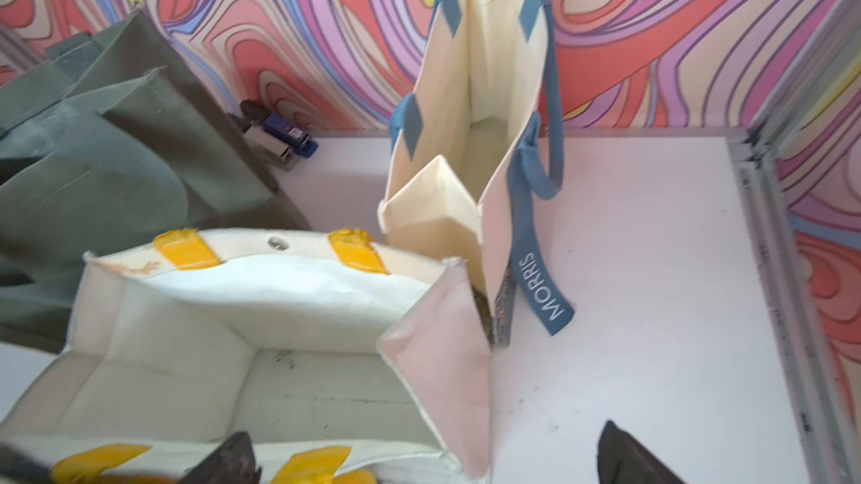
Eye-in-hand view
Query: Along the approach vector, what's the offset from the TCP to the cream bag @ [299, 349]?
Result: 12.0 inches
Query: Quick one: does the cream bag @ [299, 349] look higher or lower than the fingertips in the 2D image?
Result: Higher
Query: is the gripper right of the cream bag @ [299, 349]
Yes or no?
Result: Yes
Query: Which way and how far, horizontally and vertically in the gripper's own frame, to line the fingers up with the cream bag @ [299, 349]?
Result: 6.9 inches to the left, 9.4 inches down
